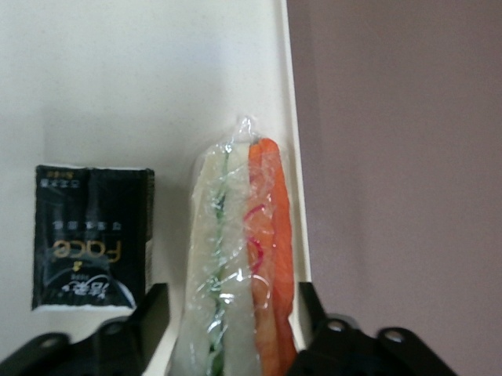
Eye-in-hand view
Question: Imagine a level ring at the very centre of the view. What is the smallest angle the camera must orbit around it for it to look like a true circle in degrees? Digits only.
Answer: 8

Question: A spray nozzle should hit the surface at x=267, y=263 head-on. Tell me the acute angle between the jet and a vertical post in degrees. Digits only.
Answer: 21

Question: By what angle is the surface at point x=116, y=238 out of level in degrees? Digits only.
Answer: 6

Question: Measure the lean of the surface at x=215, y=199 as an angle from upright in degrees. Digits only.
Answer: 71

